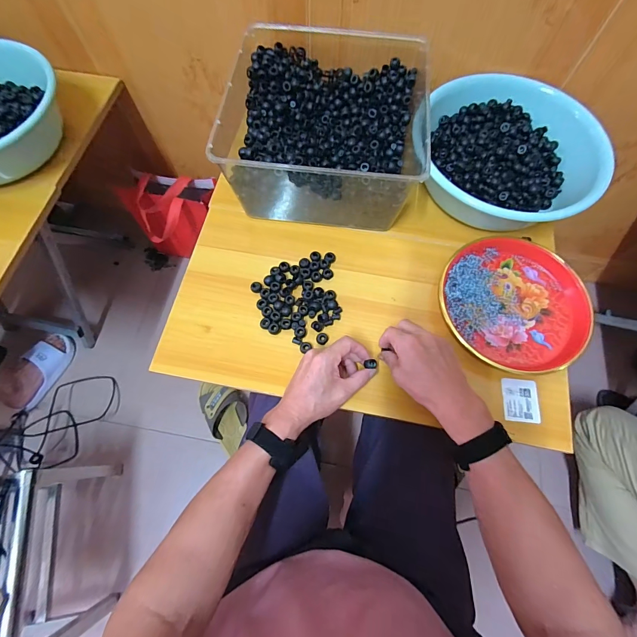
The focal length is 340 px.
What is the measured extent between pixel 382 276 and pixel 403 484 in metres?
0.32

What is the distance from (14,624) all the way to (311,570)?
1.622ft

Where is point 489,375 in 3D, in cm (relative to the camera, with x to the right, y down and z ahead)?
(24.1, 8.1, 47.5)

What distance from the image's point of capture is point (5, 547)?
538 millimetres

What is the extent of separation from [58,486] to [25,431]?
19.6 cm

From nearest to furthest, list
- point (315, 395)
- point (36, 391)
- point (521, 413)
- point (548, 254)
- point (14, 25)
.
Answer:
point (315, 395)
point (521, 413)
point (548, 254)
point (14, 25)
point (36, 391)

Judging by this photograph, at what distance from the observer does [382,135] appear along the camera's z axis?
550 millimetres

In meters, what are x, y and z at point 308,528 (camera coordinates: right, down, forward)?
(-0.015, 0.306, 0.491)

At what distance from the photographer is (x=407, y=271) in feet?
1.83

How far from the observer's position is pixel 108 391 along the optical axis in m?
0.92

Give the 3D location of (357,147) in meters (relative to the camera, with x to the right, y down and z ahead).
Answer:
(0.063, -0.279, 0.549)

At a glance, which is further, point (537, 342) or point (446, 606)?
point (537, 342)

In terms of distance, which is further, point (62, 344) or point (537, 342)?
point (62, 344)

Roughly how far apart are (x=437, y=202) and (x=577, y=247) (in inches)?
27.13

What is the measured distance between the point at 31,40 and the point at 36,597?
107.3cm

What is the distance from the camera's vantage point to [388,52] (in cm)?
53.5

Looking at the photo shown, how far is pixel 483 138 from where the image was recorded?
55.4cm

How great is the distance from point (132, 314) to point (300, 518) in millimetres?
805

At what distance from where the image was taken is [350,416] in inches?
35.57

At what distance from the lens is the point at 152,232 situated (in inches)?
33.27

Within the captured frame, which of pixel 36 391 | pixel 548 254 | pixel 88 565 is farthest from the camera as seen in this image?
pixel 36 391

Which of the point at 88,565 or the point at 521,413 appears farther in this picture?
the point at 88,565

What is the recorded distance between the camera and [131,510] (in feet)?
2.71
